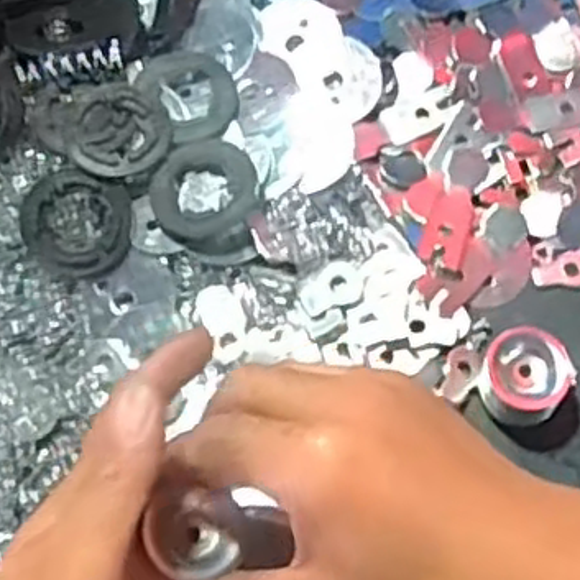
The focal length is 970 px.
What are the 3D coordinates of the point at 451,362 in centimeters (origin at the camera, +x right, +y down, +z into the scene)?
(7.1, 3.2, 43.1)

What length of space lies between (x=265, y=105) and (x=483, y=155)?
0.108 metres

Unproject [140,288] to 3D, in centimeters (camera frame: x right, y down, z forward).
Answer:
(-6.6, -0.1, 44.0)

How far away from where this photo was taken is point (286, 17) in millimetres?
475

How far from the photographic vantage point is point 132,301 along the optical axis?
44.1 centimetres

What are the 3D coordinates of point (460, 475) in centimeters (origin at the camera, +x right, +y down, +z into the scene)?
(5.2, 5.6, 29.9)

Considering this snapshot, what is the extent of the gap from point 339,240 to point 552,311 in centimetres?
10.3

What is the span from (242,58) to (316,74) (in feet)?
0.120

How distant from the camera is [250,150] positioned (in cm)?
44.8

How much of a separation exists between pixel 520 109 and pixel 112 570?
0.293 metres

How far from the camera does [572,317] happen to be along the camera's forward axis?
17.30 inches

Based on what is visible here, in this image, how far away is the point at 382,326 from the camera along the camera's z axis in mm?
433

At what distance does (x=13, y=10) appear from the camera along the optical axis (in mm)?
466

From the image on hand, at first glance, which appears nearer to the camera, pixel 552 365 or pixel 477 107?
pixel 552 365

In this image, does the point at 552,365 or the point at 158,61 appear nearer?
the point at 552,365

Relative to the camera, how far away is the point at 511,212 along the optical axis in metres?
0.452

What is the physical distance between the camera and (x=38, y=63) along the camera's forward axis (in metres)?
0.451

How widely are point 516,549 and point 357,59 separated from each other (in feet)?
0.850

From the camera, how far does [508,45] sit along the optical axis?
0.473 m

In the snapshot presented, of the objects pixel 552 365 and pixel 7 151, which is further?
pixel 7 151
